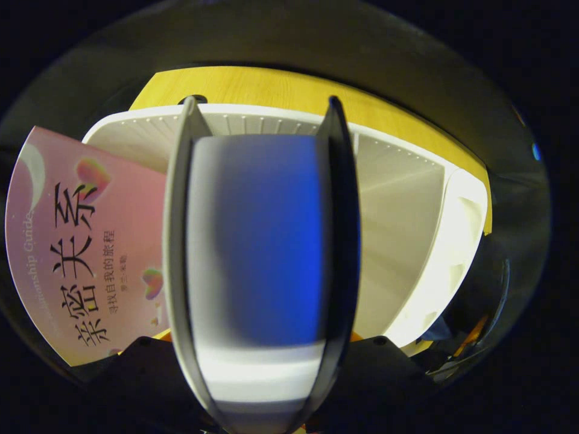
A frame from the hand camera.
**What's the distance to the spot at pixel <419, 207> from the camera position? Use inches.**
5.3 inches from the camera.

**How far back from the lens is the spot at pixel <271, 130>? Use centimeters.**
It's about 9.2 centimeters away.

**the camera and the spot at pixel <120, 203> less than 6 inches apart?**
yes

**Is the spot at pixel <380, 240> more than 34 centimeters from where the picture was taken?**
no

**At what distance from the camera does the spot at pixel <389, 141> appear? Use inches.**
I'd say 3.9 inches.

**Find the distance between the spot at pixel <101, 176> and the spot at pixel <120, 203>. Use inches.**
Straight line: 0.9 inches.

